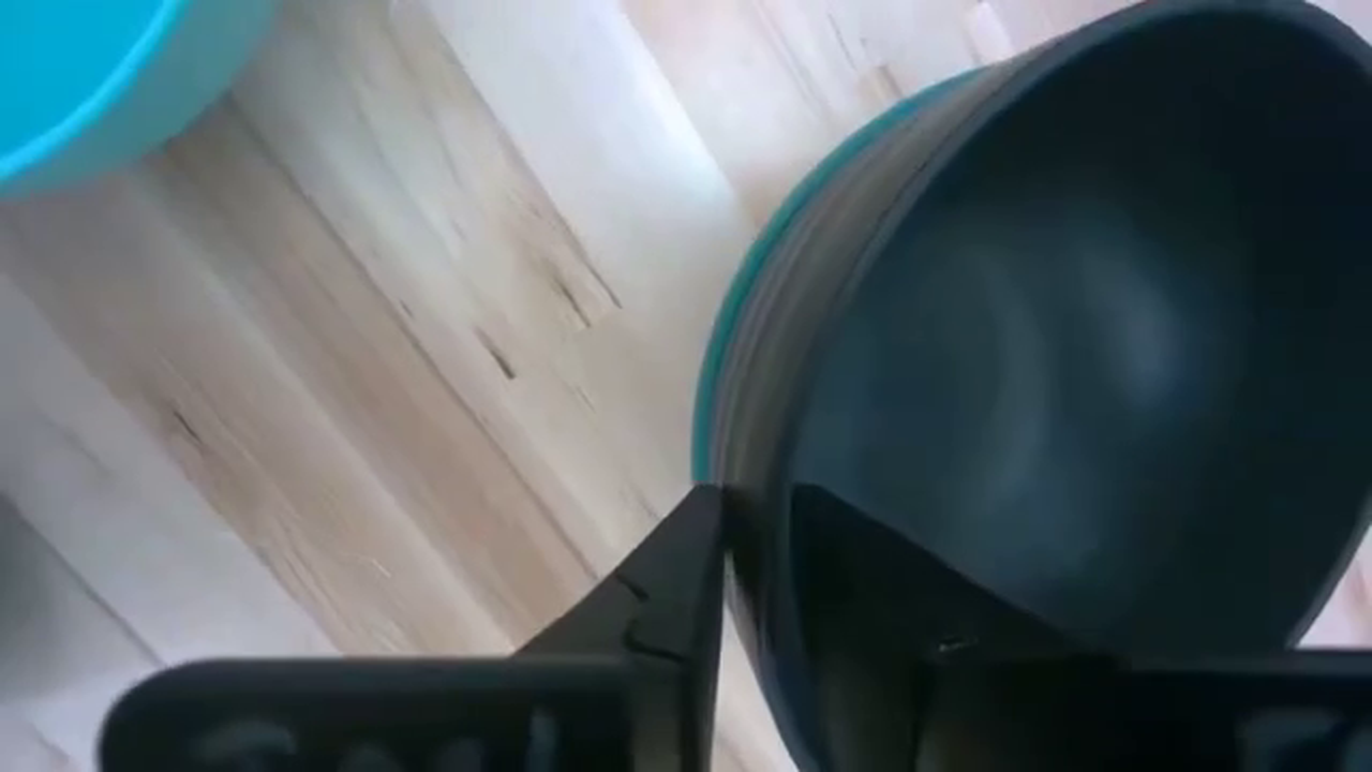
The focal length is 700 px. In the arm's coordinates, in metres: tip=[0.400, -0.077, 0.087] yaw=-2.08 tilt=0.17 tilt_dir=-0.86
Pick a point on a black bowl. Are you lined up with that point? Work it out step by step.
Black bowl: at (1072, 365)
Spot straight below the gripper: (755, 508)
Gap right in the picture ≈ 0.072 m
Gap up in the picture ≈ 0.016 m
Picture right, in the arm's axes = (cos(yaw), sin(yaw)) = (cos(-2.08), sin(-2.08)) = (-0.487, -0.873)
Picture up, in the arm's axes = (-sin(yaw), cos(yaw)) = (0.873, -0.487)
Move = gap right × picture right + gap up × picture up = 0.072 × (-0.487, -0.873) + 0.016 × (0.873, -0.487) = (-0.021, -0.071) m
Goal = tip + move = (0.400, -0.077) + (-0.021, -0.071) = (0.379, -0.148) m
Distance to move = √((-0.021)² + (-0.071)²) = 0.074 m
Lined up (within 0.02 m)? 0.074 ≥ 0.02, so no
